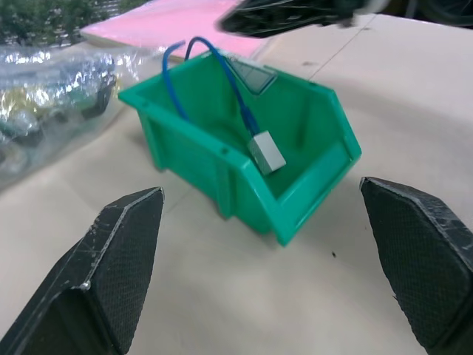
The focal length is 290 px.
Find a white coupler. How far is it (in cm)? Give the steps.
Position in the image: (265, 154)
Edges: (255, 134), (275, 170)
Span in pixels = √((275 − 255)² + (170 − 134)²) = 41 px
Physical span ≈ 3.3 cm
Depth = focal length × physical span ÷ span in pixels = 290 × 3.3 ÷ 41 = 23.3 cm
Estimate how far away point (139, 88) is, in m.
0.226
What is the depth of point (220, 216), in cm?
23.0
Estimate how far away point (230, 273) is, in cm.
19.6
